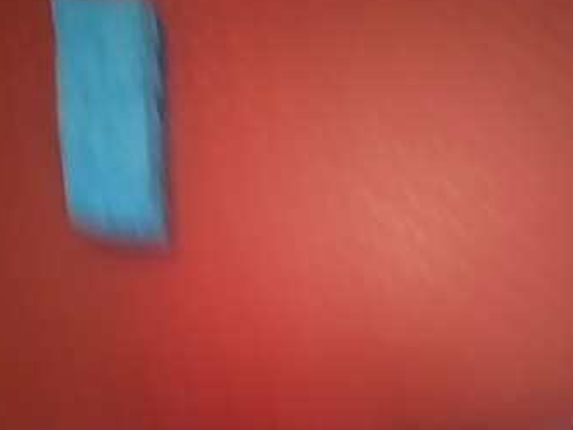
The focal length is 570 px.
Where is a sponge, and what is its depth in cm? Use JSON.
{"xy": [106, 26], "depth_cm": 16.6}
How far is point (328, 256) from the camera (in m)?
0.169
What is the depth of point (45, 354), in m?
0.167
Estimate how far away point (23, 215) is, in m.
0.167
